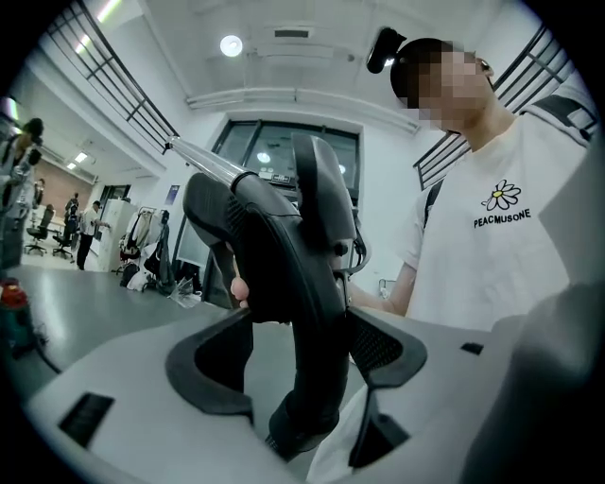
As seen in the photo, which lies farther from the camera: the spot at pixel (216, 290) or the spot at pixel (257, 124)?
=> It's the spot at pixel (257, 124).
